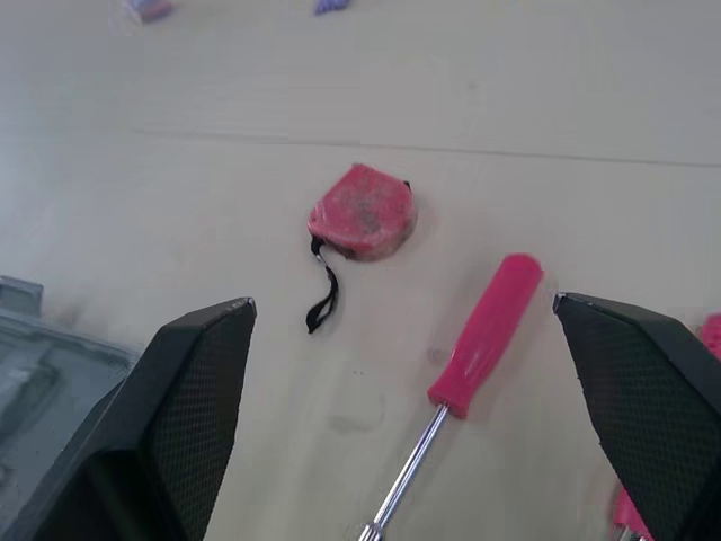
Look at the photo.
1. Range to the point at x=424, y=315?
Around 233 millimeters.
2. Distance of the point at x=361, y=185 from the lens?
Around 281 millimeters.
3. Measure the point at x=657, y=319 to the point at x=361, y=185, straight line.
Around 222 millimeters.
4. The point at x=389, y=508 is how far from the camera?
Around 178 millimeters.
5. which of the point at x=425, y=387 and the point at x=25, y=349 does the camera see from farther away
The point at x=25, y=349.
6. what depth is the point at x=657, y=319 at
Around 74 millimeters.
